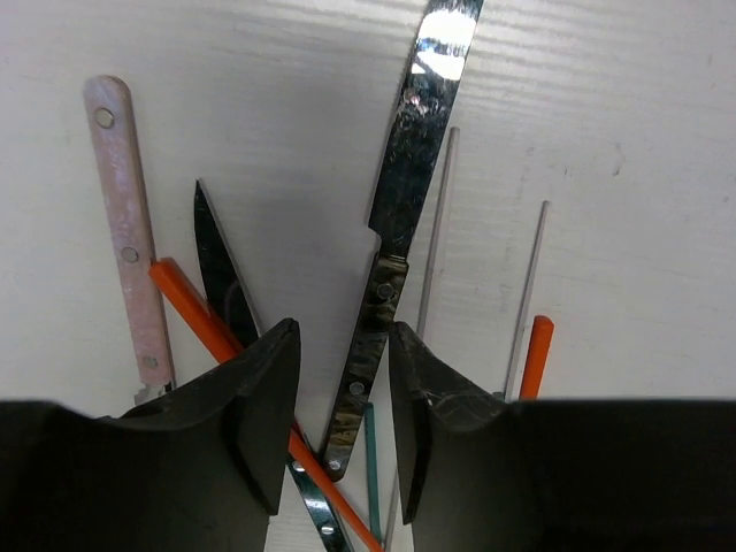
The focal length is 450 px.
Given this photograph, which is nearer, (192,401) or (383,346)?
(192,401)

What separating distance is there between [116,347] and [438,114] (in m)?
0.15

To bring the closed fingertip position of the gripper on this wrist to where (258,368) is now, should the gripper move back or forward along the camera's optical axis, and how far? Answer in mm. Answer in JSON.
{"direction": "back", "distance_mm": 49}

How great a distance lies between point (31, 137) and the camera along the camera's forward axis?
0.15 m

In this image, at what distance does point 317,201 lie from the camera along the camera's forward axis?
0.16m

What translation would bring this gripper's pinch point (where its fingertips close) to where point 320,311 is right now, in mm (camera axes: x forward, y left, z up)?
(27, 10, 5)

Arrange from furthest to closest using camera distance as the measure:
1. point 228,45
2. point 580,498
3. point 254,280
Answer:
point 254,280 → point 228,45 → point 580,498

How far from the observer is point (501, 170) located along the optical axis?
153 millimetres

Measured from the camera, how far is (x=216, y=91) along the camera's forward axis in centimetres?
14.1

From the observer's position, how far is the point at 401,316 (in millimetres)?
178

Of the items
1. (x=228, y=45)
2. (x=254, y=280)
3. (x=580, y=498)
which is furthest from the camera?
(x=254, y=280)

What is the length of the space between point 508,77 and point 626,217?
67 mm

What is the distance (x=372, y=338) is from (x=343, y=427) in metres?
0.05

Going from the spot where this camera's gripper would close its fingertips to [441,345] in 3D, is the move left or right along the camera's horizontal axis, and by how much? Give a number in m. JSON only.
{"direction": "right", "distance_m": 0.039}

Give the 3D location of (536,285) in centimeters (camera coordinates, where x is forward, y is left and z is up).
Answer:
(17.3, -6.8, -0.2)

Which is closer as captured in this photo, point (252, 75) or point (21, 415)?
point (21, 415)

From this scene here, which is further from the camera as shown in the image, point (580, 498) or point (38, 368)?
point (38, 368)

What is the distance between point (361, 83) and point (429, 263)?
6.7 centimetres

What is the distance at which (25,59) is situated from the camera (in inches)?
5.35

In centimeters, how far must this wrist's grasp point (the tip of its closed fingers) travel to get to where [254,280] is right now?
4.3

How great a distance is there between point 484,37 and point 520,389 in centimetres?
13.8

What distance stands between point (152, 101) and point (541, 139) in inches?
4.97

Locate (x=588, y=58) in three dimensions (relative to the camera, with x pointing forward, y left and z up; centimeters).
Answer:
(13.8, -7.1, 6.8)

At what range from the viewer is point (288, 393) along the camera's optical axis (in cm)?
12.9

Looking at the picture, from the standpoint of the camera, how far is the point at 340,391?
0.19 m

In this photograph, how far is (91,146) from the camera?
0.484 ft

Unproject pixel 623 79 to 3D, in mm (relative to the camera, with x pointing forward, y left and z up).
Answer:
(140, -83, 63)
